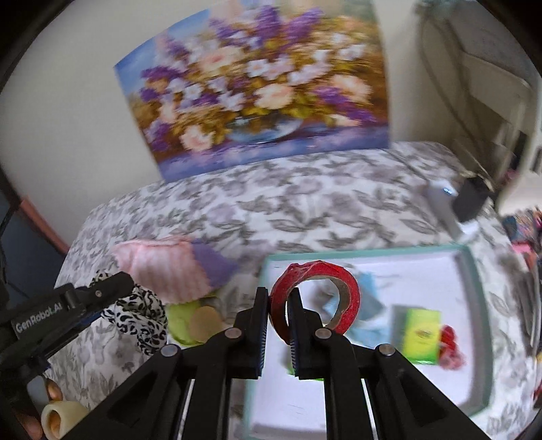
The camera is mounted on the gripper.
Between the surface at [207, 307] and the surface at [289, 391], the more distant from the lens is the surface at [207, 307].
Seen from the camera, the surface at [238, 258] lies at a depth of 12.5 inches.
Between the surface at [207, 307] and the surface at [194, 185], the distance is 12.8 inches.
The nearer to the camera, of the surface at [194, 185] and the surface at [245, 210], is the surface at [245, 210].
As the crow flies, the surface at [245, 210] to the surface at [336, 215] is 6.3 inches.
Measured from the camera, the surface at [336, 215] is 12.7 inches away.
